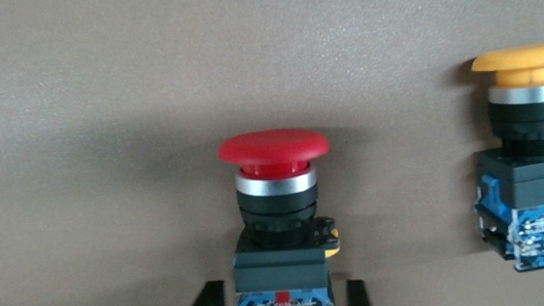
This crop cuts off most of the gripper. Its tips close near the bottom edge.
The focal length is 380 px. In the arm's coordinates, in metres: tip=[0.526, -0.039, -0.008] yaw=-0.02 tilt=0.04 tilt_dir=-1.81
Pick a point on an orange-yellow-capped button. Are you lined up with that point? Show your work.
Orange-yellow-capped button: pixel (541, 161)
Where the gripper would land: (284, 298)
Error right in the image ≈ 0.090 m
Error up in the image ≈ 0.065 m
Image right, in the arm's axes = (cos(yaw), sin(yaw)) = (cos(-0.02), sin(-0.02)) = (1.000, -0.020)
Image up, in the arm's axes = (-sin(yaw), cos(yaw)) = (0.020, 1.000)
Move = error right · image right + error up · image up = 0.090 · (1.000, -0.020) + 0.065 · (0.020, 1.000) = (0.091, 0.063) m
Goal = tip + move = (0.526, -0.039) + (0.091, 0.063) = (0.617, 0.024) m
Distance to move = √(0.091² + 0.063²) = 0.111 m
Lined up (within 0.02 m)? 0.111 ≥ 0.02, so no
